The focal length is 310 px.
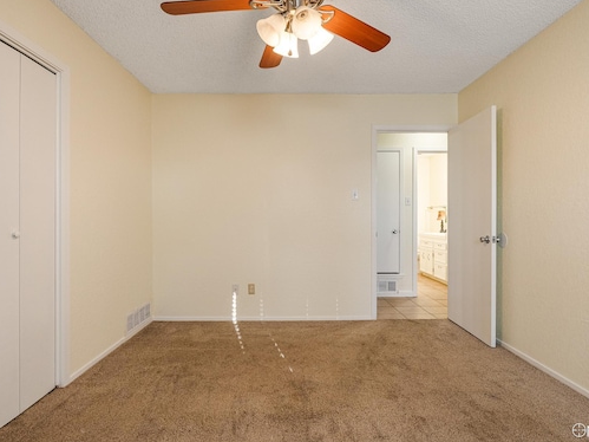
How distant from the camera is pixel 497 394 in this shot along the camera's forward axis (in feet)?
6.47

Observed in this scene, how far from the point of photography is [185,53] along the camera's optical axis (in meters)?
2.44

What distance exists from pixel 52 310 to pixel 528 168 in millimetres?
3459

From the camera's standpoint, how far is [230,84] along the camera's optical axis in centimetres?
303

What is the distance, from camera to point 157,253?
331 centimetres

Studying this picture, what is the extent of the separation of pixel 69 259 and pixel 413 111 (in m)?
3.37

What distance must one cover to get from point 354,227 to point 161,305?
2214 mm

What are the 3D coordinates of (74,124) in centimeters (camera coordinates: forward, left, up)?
(208, 149, 66)

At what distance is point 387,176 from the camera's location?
4448mm

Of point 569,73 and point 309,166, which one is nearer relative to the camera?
point 569,73

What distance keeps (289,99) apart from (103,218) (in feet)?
6.96

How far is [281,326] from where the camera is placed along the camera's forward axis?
3.14m

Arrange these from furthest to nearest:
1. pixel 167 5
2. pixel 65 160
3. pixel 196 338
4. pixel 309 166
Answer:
pixel 309 166, pixel 196 338, pixel 65 160, pixel 167 5

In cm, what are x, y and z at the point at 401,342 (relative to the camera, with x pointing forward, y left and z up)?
(279, -94, -106)

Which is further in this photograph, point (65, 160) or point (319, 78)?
point (319, 78)

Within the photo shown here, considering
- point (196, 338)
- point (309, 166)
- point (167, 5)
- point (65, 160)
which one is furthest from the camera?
point (309, 166)

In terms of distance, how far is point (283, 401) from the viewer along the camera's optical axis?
6.13 feet

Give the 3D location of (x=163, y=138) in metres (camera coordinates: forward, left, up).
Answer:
(3.28, 1.40, 0.88)

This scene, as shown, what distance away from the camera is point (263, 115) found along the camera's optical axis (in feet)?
10.9

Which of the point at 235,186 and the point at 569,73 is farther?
the point at 235,186

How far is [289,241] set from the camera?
3.35 meters

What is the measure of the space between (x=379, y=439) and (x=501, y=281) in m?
1.87

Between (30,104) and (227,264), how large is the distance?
2098mm
